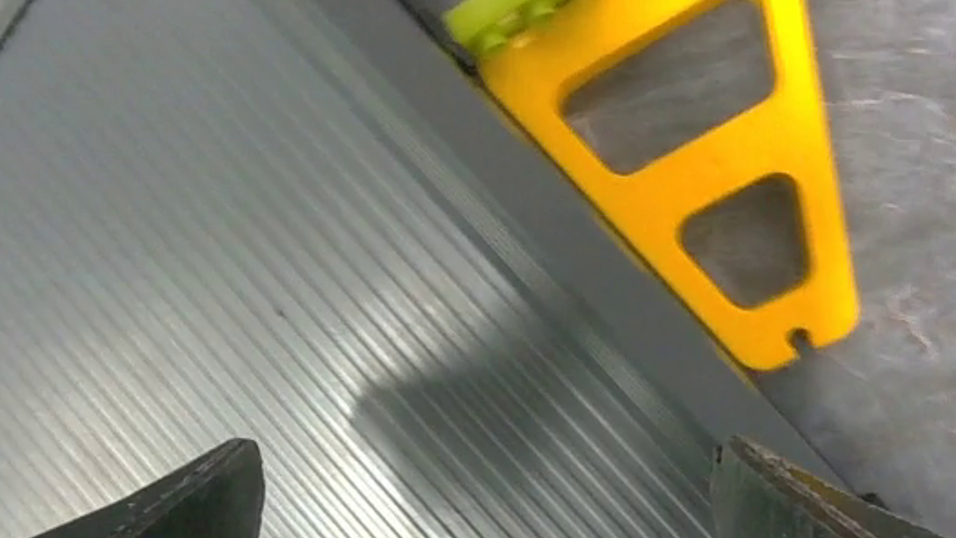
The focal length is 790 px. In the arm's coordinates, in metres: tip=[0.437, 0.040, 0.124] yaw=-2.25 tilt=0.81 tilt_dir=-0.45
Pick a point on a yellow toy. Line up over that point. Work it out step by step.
Yellow toy: at (544, 51)
Spot straight below the gripper: (506, 433)
Offset right in the image ≈ -0.006 m (as if seen from straight overhead; perspective puts the point's pixel right of the landing spot)
Offset up in the image ≈ 0.100 m
Image right, in the arm's axes = (cos(yaw), sin(yaw)) = (cos(-2.25), sin(-2.25)) = (-0.628, -0.778)
Image up, in the arm's axes = (-sin(yaw), cos(yaw)) = (0.778, -0.628)
Move = offset right * image right + offset up * image up = -0.006 * (-0.628, -0.778) + 0.100 * (0.778, -0.628) = (0.082, -0.058) m
Target = tip + move = (0.437, 0.040) + (0.082, -0.058) = (0.519, -0.018) m
Length of the move = sqrt(0.082^2 + (-0.058)^2) = 0.100 m
Lined up before moving (within 0.02 m)? 0.100 >= 0.02, so no
